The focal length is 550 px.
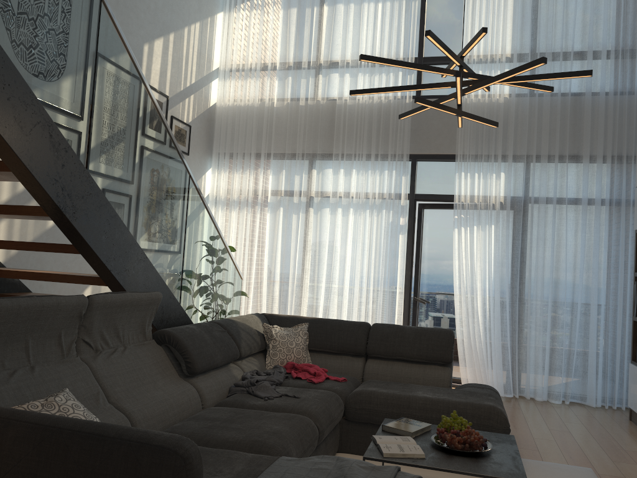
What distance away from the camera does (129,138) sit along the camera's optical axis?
3.10 m

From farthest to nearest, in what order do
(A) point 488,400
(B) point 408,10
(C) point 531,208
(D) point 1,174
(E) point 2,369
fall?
(B) point 408,10, (C) point 531,208, (A) point 488,400, (D) point 1,174, (E) point 2,369

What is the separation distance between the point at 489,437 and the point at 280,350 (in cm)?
170

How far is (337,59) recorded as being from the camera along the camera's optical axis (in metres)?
6.35

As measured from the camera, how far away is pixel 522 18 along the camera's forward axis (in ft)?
18.6

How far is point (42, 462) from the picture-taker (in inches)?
65.4

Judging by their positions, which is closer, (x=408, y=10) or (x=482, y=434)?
(x=482, y=434)

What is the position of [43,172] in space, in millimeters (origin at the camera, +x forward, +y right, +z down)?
(2428, -1211, -294)

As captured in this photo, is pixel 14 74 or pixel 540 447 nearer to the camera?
pixel 14 74

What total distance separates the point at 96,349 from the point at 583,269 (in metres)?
4.59

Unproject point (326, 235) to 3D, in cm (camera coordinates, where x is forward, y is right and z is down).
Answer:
(620, 9, -4)

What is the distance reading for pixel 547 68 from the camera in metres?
5.58

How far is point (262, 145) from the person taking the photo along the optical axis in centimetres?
632

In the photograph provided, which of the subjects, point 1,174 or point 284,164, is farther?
point 284,164

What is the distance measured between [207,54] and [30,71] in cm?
426

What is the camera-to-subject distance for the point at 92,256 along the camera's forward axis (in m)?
2.83

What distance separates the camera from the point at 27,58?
237 centimetres

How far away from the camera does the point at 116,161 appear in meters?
2.99

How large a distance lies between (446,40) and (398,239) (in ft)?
7.55

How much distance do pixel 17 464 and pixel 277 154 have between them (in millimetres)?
4881

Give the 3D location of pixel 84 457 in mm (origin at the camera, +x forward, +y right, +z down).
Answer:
(1628, -691, 645)

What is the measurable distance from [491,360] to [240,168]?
342 cm

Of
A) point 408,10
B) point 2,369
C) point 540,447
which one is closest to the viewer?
point 2,369
